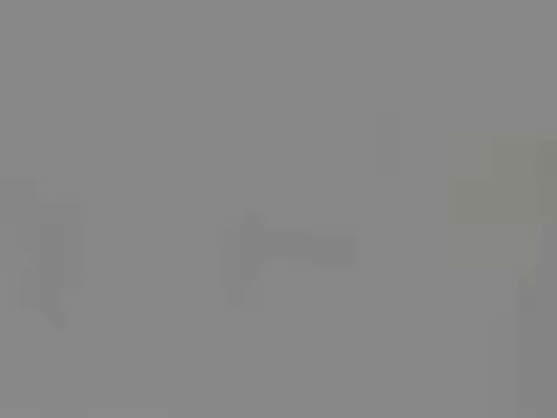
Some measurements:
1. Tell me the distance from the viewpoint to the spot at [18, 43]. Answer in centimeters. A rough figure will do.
63 centimeters
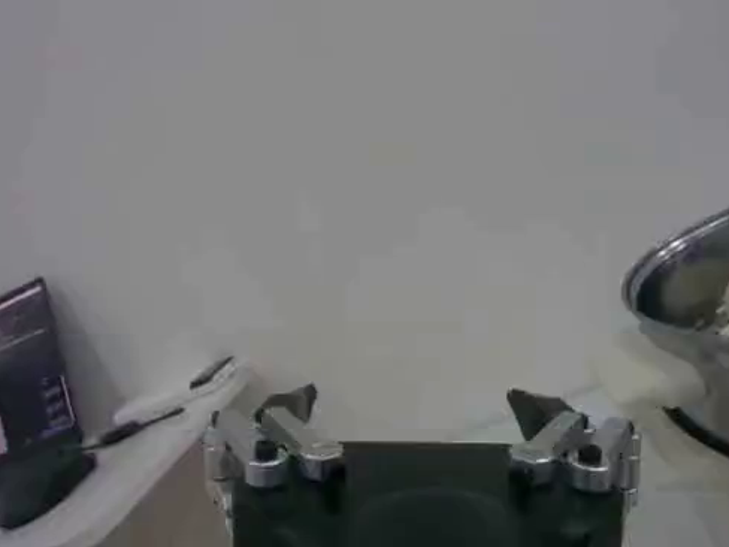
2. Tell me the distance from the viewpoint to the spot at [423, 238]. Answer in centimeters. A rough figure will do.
66 centimeters
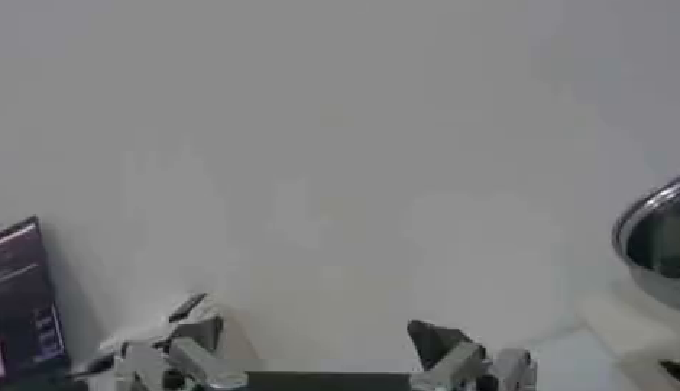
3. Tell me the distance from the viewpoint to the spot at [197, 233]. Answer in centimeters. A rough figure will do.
73 centimeters
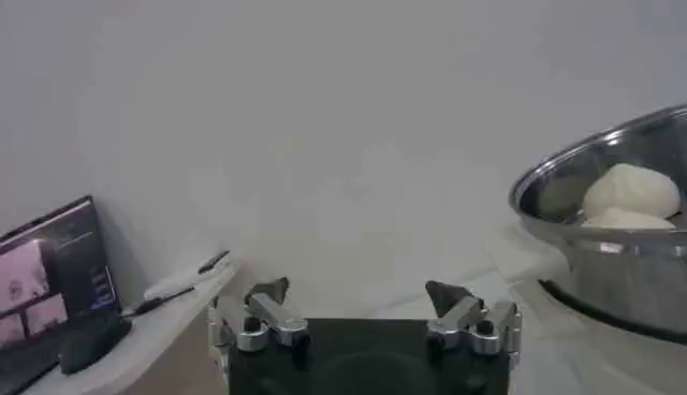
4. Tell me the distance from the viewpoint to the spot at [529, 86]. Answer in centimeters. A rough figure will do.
58 centimeters
